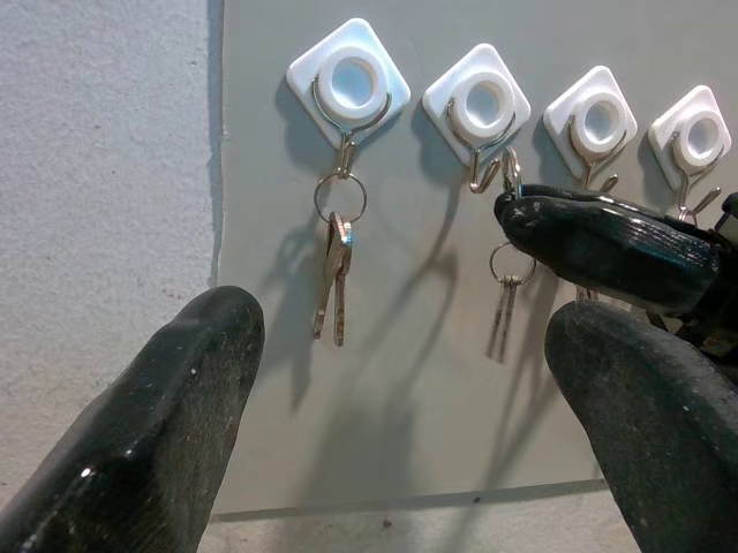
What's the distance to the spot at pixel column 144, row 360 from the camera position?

6.9cm

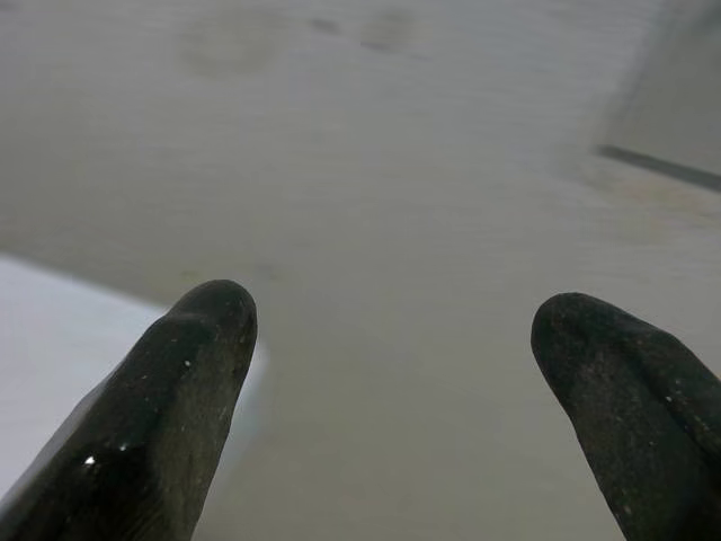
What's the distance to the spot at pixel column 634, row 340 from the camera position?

7.4cm

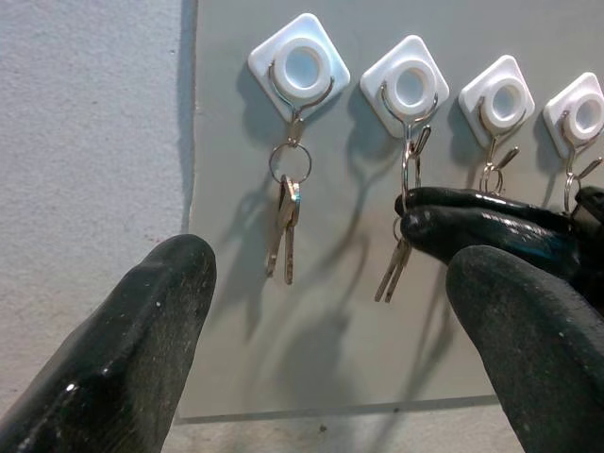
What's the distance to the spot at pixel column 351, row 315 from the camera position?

23.2cm

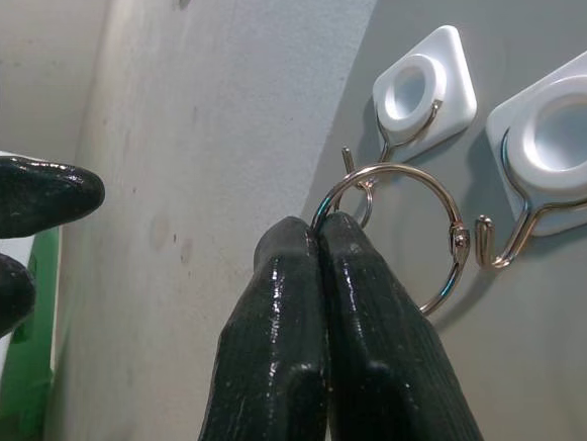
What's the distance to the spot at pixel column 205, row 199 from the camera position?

31.4cm

